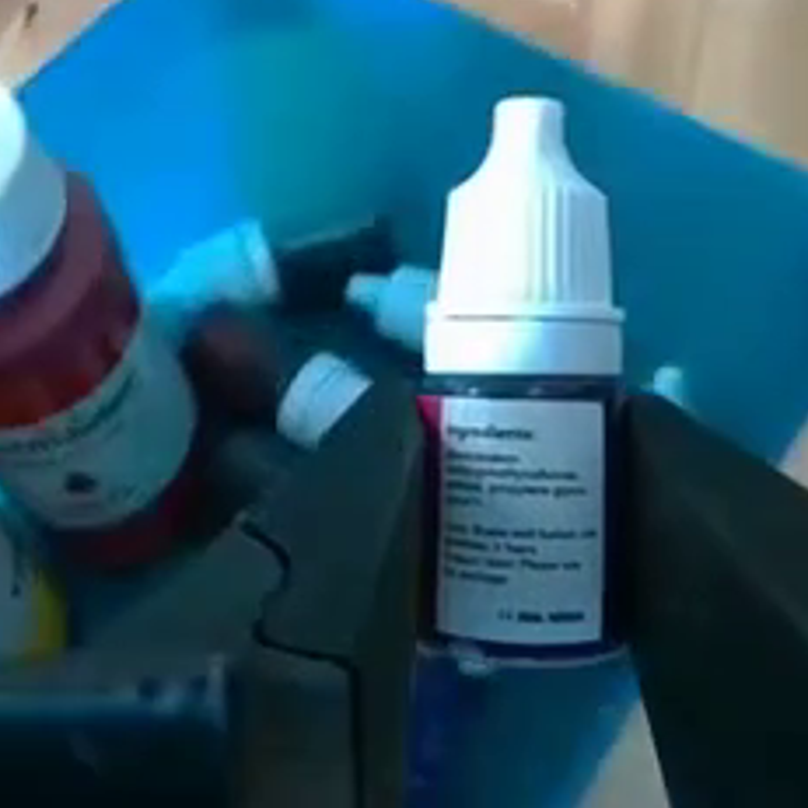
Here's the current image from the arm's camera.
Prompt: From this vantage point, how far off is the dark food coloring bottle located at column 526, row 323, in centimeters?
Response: Close to 9.5 centimeters.

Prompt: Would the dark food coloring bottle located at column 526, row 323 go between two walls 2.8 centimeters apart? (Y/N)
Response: Y

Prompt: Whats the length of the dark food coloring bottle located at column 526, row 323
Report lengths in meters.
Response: 0.049 meters or so.

